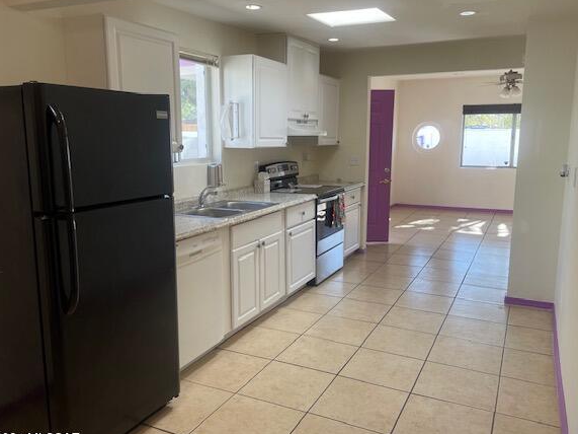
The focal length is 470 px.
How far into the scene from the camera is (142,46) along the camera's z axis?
2841 millimetres

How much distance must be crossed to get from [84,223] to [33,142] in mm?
372

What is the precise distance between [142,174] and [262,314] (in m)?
2.02

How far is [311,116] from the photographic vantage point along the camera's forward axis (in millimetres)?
5175

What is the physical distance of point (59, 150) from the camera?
1852 millimetres

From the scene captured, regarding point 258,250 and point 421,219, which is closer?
point 258,250

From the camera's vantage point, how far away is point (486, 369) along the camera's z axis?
3.02 metres

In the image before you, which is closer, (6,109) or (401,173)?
(6,109)

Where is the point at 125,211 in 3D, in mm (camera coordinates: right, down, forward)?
(-753, -26, 2191)

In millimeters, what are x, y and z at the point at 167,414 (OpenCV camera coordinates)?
(-659, 1070, 2585)

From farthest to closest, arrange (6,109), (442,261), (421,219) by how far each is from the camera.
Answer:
(421,219) → (442,261) → (6,109)

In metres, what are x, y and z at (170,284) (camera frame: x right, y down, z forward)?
(-0.62, 0.36, 2.51)

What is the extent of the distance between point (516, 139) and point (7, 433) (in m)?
9.10

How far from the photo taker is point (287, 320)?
12.6 ft

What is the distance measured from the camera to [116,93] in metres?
2.12

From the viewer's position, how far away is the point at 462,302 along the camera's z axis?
423 cm

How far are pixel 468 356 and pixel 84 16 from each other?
3.24 meters

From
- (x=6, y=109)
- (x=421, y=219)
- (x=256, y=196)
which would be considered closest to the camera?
(x=6, y=109)

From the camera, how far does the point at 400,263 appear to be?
5.58 metres

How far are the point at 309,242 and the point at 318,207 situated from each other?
0.38m

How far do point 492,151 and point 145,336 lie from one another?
27.5 feet

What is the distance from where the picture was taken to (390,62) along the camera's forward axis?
217 inches

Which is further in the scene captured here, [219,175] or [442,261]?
[442,261]
